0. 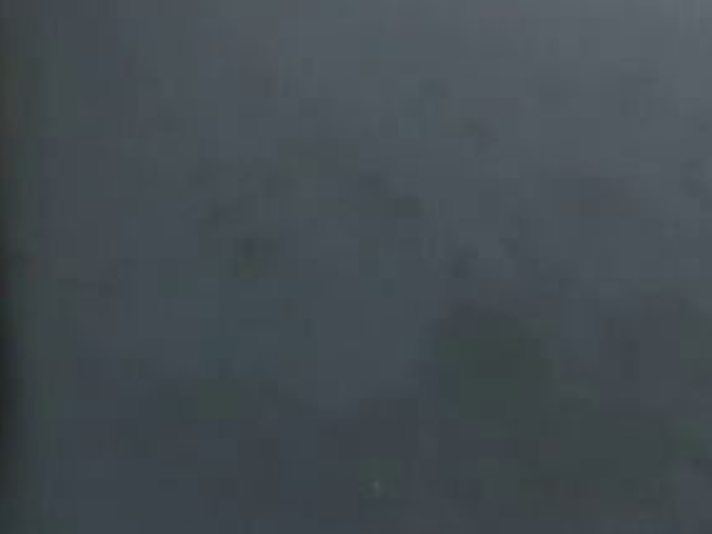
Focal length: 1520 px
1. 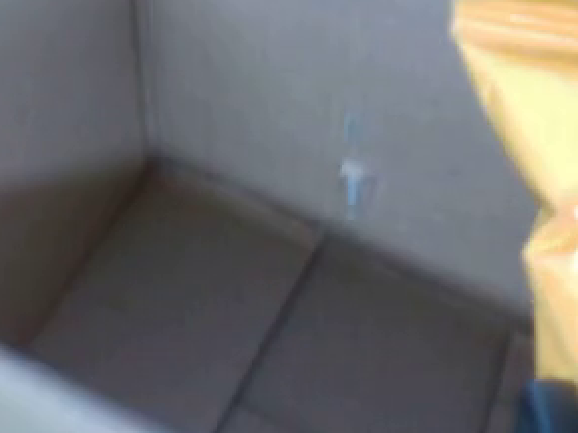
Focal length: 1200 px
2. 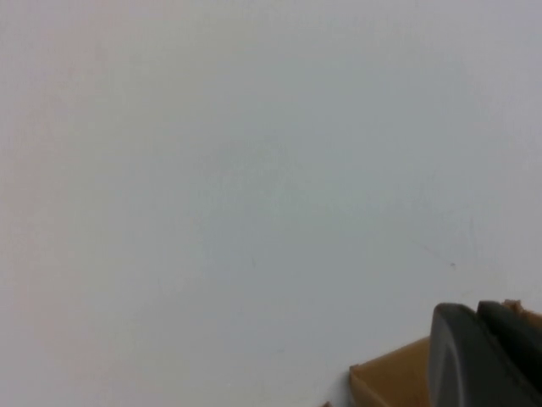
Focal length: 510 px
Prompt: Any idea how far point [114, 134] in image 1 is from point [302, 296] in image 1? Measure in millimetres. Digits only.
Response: 99

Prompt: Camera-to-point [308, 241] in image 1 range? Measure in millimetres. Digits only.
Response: 494

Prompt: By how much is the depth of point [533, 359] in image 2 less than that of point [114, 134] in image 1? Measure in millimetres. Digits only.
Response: 388

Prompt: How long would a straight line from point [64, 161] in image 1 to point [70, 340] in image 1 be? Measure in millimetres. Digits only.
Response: 71

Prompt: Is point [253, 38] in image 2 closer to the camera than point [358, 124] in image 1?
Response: no

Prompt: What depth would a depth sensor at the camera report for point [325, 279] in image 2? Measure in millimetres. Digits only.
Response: 570

